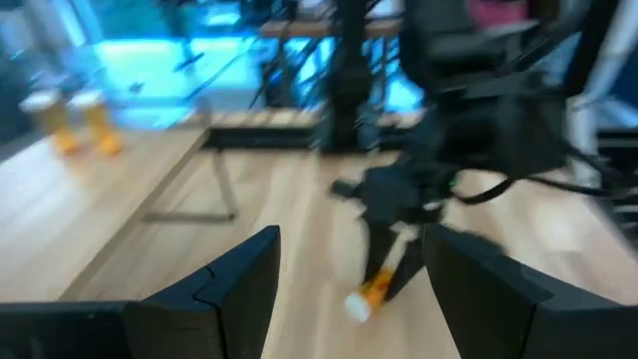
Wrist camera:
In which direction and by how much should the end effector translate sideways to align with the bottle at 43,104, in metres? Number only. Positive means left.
0.294
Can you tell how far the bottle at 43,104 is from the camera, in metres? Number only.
0.324
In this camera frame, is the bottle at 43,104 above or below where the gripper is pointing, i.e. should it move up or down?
up
